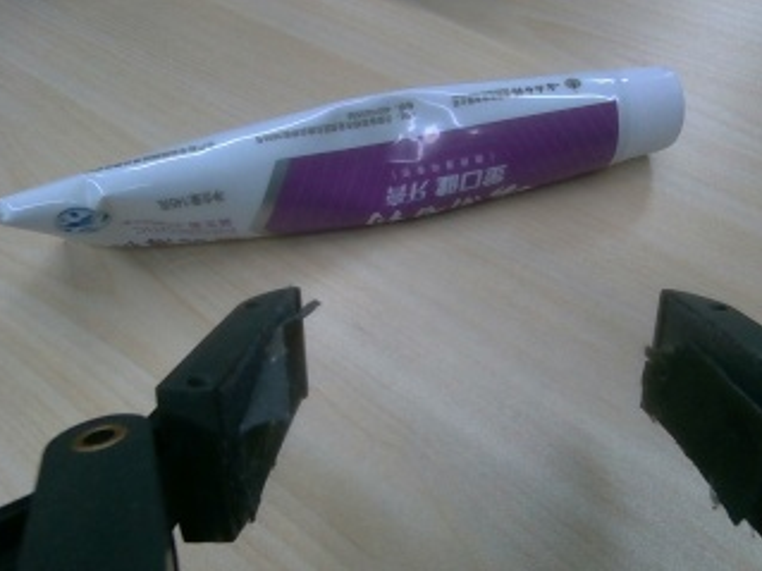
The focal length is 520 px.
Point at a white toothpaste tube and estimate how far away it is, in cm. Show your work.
Pixel: (385, 158)
Edge pixels: (3, 222), (681, 108)
Span in pixels = sqrt((681 - 3)^2 + (222 - 108)^2) = 688 px
Actual span ≈ 18.8 cm
Distance from the camera = focal length * actual span / span in pixels = 520 * 18.8 / 688 = 14.2 cm
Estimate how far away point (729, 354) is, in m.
0.075
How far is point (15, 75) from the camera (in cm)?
21.7
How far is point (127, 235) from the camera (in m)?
0.144
